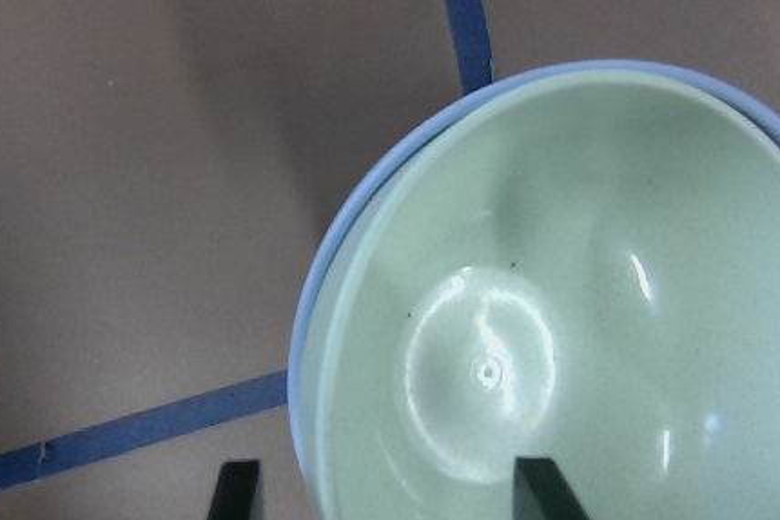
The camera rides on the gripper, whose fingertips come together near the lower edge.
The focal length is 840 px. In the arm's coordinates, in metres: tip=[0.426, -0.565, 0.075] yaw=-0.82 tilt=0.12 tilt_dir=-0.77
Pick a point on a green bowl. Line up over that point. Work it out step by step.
Green bowl: pixel (601, 283)
Where the gripper would land: (332, 373)
Error right in the picture ≈ 0.070 m
Error up in the picture ≈ 0.028 m
Picture right, in the arm's axes = (cos(yaw), sin(yaw)) = (cos(-0.82), sin(-0.82)) = (0.682, -0.731)
Picture up, in the arm's axes = (-sin(yaw), cos(yaw)) = (0.731, 0.682)
Move = error right * picture right + error up * picture up = 0.070 * (0.682, -0.731) + 0.028 * (0.731, 0.682) = (0.068, -0.032) m
Goal = tip + move = (0.426, -0.565) + (0.068, -0.032) = (0.494, -0.597) m
Length of the move = sqrt(0.068^2 + (-0.032)^2) = 0.075 m
Lined up before the move (within 0.02 m)? 0.075 >= 0.02, so no
